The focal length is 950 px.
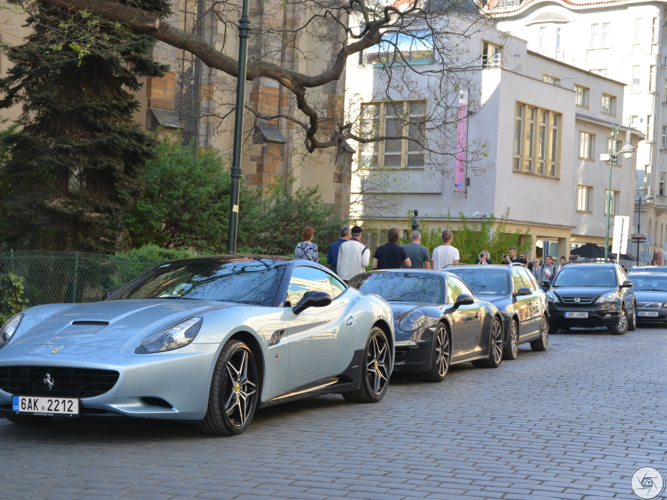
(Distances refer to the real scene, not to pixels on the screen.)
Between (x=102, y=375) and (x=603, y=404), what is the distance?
558 cm

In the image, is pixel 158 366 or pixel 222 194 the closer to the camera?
pixel 158 366

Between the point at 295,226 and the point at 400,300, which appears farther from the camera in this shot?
the point at 295,226

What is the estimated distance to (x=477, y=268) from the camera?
16.4 metres

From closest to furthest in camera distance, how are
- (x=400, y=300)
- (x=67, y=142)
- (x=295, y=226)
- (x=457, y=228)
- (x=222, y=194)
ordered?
(x=400, y=300), (x=67, y=142), (x=222, y=194), (x=295, y=226), (x=457, y=228)

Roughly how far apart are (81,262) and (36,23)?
18.4 feet

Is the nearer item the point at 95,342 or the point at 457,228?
the point at 95,342

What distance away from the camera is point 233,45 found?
34.3 meters

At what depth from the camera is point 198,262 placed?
9072 mm

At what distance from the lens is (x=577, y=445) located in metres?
7.59

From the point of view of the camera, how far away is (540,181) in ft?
162

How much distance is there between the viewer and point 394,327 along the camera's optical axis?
11204 millimetres

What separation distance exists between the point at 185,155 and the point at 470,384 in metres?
12.3

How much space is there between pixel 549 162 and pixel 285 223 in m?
27.4

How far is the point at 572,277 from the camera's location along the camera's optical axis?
24369mm

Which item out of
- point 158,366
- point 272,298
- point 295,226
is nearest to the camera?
point 158,366

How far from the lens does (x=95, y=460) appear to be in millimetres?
6520

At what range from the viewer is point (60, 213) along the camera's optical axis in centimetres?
1835

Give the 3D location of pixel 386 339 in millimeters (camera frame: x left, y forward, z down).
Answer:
(-563, 10110, 944)

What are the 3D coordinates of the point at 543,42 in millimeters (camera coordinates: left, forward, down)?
(-17415, 79196, -17215)

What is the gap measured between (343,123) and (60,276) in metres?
14.8

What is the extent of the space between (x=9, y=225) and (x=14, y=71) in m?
3.03

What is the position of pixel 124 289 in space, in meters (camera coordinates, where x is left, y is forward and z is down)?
(1.93, 8.82, 0.37)
